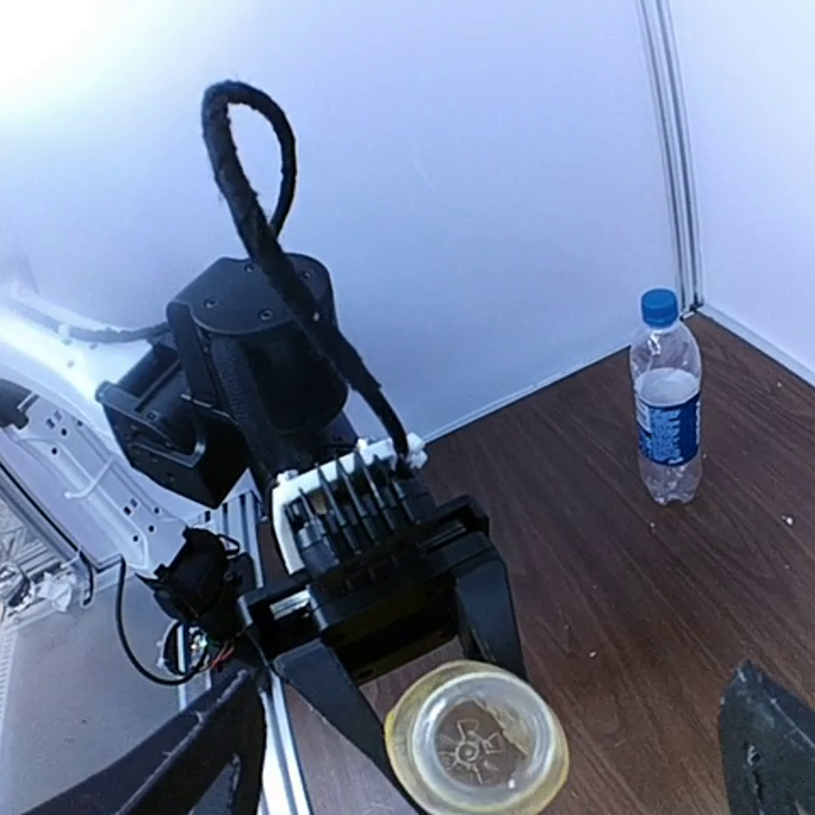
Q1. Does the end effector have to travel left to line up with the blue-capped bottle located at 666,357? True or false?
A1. False

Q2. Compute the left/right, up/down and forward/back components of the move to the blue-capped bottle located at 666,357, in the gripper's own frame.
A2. Right: 14.9 cm, down: 6.3 cm, forward: 37.8 cm

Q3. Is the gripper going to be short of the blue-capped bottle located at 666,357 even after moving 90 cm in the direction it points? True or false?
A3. False

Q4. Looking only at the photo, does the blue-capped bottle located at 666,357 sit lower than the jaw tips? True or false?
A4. False

